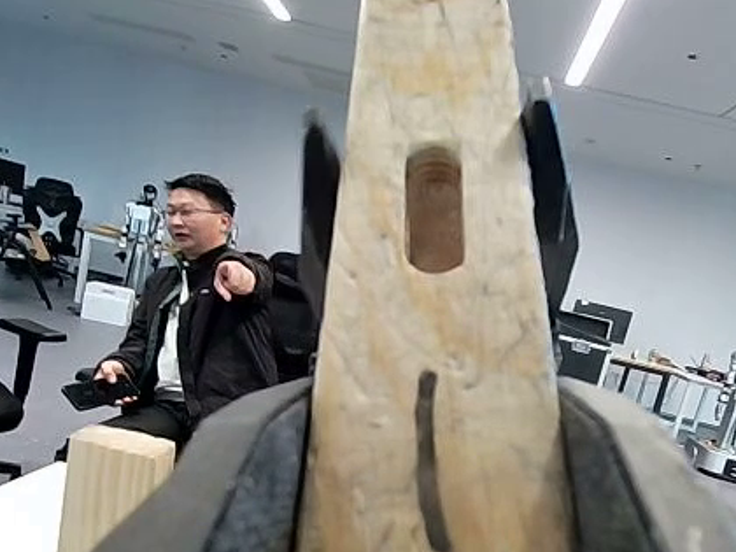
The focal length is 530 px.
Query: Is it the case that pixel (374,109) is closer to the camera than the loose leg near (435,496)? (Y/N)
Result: N
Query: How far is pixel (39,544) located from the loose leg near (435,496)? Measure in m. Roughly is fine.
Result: 0.59 meters
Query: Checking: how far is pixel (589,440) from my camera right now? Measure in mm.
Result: 68 millimeters
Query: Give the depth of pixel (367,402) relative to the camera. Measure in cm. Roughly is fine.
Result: 8 centimeters
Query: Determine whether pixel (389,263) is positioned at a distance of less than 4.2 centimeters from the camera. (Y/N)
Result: N
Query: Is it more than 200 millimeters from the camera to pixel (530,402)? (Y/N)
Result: N
